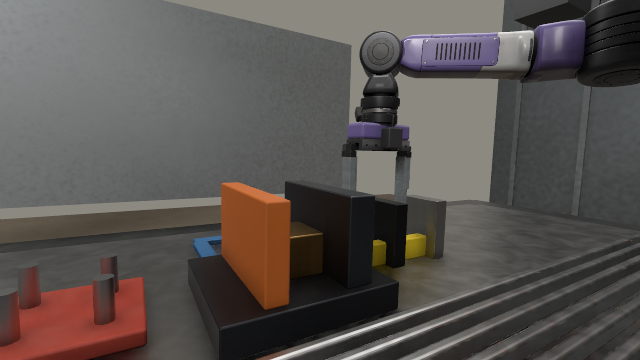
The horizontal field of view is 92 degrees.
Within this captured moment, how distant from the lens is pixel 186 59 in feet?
19.208

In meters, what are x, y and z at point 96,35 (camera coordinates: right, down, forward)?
(-3.683, -2.381, 5.145)

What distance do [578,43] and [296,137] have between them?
22.360 feet

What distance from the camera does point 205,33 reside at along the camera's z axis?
5979 mm

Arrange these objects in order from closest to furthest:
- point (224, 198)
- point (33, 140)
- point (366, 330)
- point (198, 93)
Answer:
1. point (366, 330)
2. point (224, 198)
3. point (33, 140)
4. point (198, 93)

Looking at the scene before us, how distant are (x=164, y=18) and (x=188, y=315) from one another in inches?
259.76

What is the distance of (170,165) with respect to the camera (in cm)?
588.4

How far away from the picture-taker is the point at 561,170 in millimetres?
3685

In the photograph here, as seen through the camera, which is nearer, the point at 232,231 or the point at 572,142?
the point at 232,231

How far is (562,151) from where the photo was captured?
3671mm

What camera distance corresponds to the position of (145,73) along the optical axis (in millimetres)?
5543

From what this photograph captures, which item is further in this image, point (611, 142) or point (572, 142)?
point (572, 142)

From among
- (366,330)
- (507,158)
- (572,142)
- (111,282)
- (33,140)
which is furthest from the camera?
(33,140)

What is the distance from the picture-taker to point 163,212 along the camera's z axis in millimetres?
4757

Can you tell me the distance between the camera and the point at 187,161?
6.028 metres

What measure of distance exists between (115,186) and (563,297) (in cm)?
639.6

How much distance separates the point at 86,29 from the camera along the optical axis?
16.641 feet

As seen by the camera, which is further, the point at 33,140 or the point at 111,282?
the point at 33,140

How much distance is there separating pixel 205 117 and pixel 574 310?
6.442 meters

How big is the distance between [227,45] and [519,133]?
5.341 metres

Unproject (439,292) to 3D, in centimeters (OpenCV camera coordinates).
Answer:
(18.6, 17.5, 48.5)

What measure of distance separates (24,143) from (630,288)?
21.939 ft

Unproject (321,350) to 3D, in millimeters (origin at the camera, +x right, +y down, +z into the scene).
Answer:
(1, 156, 285)
